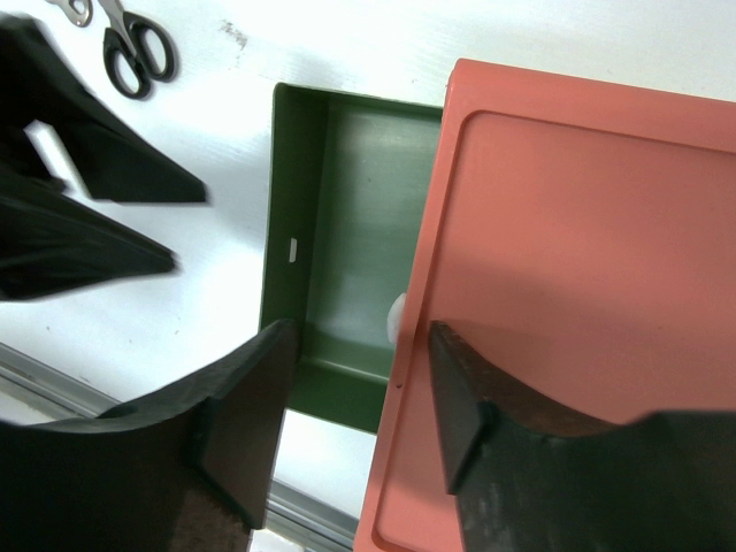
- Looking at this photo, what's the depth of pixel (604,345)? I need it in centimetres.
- 13.9 centimetres
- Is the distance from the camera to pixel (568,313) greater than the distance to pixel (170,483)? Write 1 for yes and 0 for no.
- 1
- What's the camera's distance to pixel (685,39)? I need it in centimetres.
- 29.0 centimetres
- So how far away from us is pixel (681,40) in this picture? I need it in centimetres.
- 29.1 centimetres
